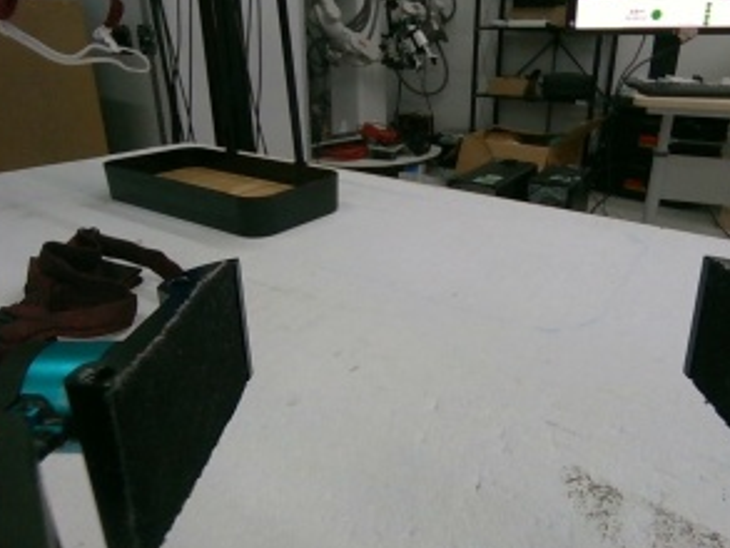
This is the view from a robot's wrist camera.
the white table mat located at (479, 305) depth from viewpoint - 287 mm
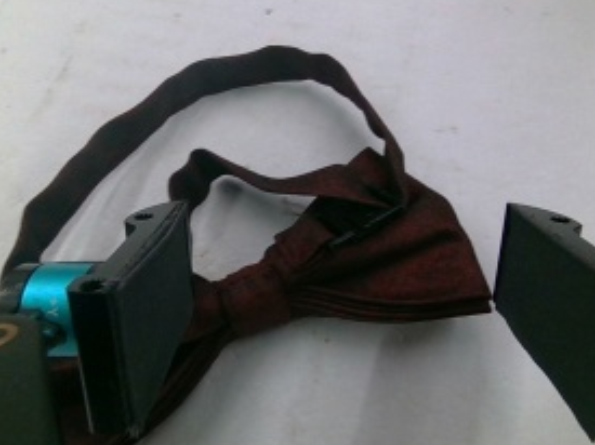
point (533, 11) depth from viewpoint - 175 mm
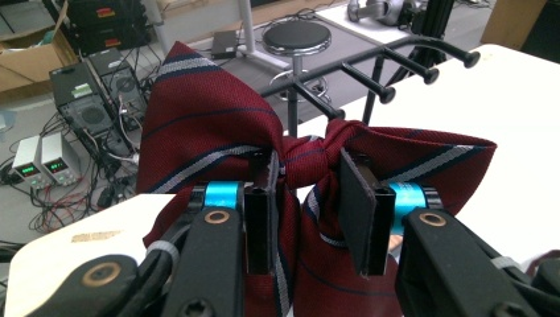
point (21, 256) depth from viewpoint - 355 mm
